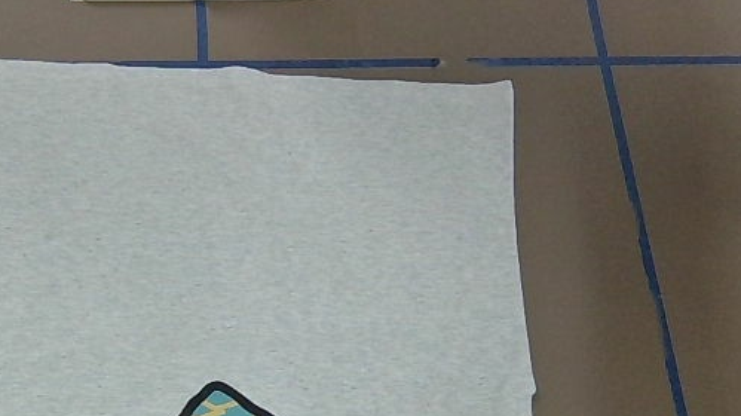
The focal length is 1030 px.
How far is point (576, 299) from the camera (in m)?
0.916
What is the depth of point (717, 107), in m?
1.011
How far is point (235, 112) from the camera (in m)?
0.975
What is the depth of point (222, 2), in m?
1.030
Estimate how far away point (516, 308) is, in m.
0.905
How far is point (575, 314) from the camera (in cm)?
90.6
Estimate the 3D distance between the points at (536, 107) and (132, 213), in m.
0.407
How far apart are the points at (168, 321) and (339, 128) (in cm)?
25.4
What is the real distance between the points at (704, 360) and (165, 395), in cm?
46.7
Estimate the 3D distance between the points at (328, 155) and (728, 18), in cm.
45.9
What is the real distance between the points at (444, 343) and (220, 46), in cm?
37.7
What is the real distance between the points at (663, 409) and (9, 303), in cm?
56.8
